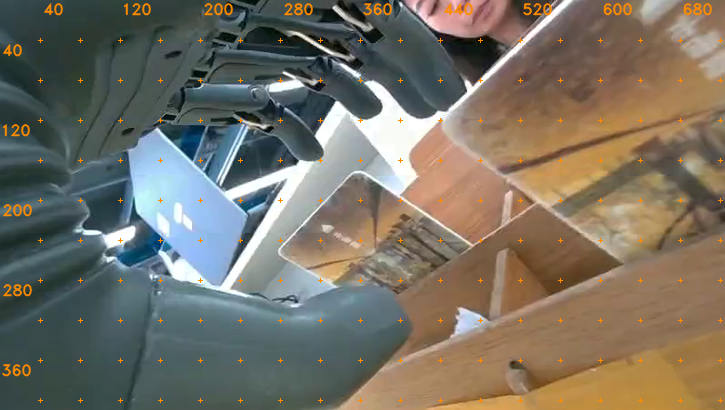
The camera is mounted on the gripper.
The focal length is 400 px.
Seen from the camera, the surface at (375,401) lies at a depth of 12.8 cm.
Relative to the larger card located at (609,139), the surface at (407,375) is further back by 6.3 cm.
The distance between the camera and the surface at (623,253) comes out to 6.3 cm.
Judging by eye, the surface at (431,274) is 12.9 cm from the camera.
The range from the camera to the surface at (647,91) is 4.5 cm.
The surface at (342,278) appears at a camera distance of 14.4 cm.
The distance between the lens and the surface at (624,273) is 6.4 cm.
